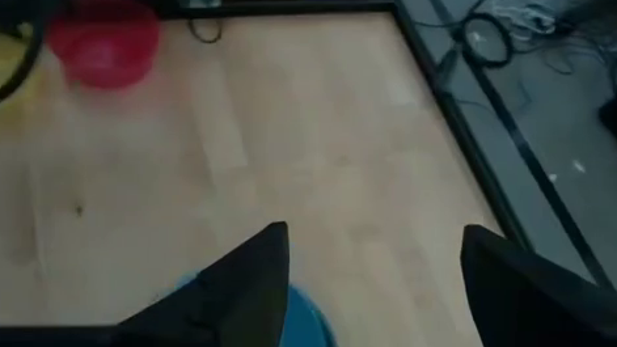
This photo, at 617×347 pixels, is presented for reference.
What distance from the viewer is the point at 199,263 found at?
437 millimetres

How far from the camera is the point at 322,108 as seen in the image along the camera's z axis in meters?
0.567

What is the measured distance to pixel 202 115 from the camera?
0.514 meters

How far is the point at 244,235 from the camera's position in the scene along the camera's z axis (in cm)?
46.2

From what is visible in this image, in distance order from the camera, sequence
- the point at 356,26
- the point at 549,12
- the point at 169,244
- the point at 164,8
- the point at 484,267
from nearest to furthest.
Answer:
the point at 484,267 < the point at 169,244 < the point at 164,8 < the point at 356,26 < the point at 549,12

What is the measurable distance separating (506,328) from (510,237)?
1.712ft

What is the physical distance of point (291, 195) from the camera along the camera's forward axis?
49.8 centimetres

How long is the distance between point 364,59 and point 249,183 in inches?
10.76

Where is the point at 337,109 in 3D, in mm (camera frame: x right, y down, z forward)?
(39, -87, 572)

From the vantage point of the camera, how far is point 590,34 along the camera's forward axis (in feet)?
7.249

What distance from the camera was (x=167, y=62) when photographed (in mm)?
535

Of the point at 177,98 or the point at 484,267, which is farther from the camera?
the point at 177,98

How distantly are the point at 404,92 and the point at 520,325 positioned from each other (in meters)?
0.574

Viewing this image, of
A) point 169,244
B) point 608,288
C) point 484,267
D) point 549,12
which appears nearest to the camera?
point 484,267

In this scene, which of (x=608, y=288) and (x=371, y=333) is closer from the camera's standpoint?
(x=371, y=333)

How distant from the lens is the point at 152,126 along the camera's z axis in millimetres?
491

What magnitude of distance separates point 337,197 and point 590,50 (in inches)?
90.39

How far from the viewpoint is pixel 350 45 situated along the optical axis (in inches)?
24.95

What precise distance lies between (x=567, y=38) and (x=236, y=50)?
221.6 cm

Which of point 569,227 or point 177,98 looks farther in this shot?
point 569,227

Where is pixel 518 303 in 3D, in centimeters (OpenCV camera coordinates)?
(3.7, 2.3, 7.4)

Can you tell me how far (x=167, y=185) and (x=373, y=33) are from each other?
0.395 m

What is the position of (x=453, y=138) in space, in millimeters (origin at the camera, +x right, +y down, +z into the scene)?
(210, -51, 605)
